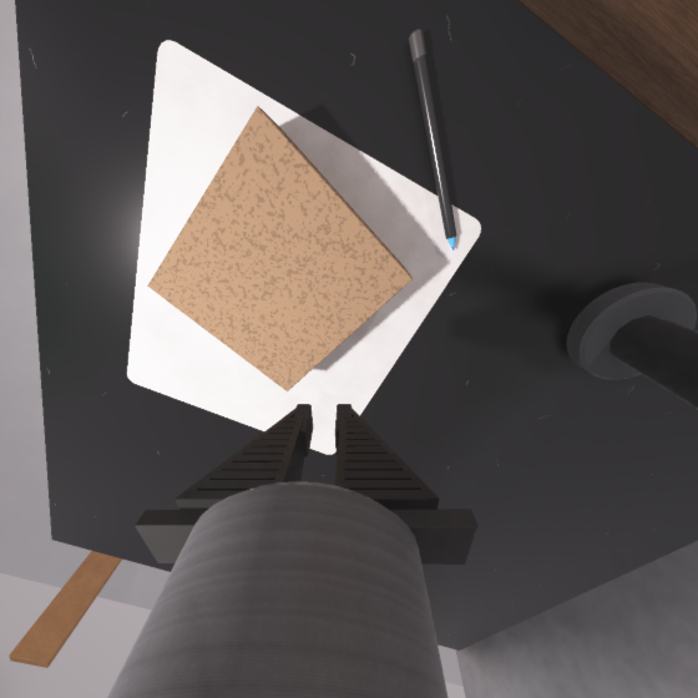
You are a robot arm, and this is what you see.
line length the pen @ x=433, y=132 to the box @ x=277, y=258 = 13.8cm
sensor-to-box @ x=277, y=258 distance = 19.4cm
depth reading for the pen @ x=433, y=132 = 18.4cm
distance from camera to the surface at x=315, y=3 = 16.5cm
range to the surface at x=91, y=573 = 161.1cm
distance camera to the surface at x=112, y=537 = 47.4cm
